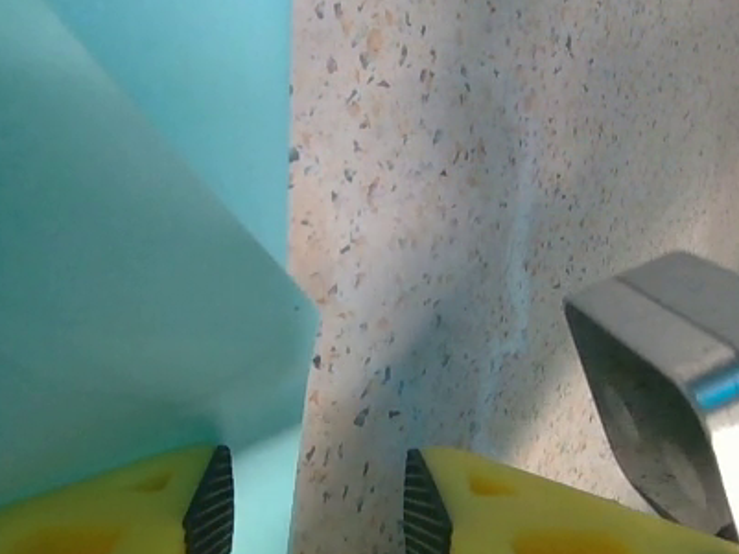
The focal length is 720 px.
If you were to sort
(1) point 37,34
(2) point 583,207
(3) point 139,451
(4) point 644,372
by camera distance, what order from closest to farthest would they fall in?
(1) point 37,34, (3) point 139,451, (4) point 644,372, (2) point 583,207

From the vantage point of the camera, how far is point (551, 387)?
22.7 cm

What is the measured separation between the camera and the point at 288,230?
0.106 meters

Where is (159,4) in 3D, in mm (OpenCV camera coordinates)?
(-24, -31, 76)

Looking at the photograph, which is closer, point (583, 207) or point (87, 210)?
point (87, 210)

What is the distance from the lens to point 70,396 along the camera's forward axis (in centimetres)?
7.7

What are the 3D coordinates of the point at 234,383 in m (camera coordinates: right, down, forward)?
(-0.019, 0.015, 0.100)

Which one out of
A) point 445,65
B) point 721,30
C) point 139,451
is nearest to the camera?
point 139,451

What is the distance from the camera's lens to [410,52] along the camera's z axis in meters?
0.124

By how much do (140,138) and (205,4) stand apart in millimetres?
19

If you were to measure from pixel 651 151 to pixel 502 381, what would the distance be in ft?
0.429

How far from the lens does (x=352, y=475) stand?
0.137m

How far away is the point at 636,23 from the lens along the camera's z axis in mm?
228

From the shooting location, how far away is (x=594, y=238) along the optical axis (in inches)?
9.23

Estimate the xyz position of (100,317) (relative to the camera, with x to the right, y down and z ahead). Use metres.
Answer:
(-0.030, 0.005, 0.078)

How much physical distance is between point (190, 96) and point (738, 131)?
0.423 meters

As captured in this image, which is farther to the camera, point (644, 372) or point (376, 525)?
point (376, 525)

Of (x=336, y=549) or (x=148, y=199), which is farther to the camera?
(x=336, y=549)

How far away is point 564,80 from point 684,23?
4.91 inches

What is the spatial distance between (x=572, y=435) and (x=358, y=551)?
13.1 centimetres

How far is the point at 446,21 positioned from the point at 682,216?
248 millimetres

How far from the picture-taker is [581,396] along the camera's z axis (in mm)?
257

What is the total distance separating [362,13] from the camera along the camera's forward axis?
110mm
